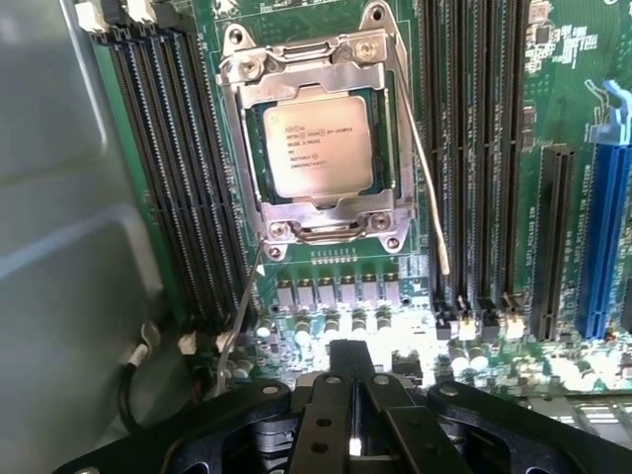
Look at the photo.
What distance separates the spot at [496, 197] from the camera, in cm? Approx. 16.6 cm
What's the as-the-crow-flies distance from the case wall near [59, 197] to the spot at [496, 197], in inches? Approx. 6.9 in
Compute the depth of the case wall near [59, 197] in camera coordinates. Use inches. Approx. 5.7 in
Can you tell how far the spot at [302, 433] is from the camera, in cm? Approx. 8.1 cm
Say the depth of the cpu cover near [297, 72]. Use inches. Approx. 5.9 in
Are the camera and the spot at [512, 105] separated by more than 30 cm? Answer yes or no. No
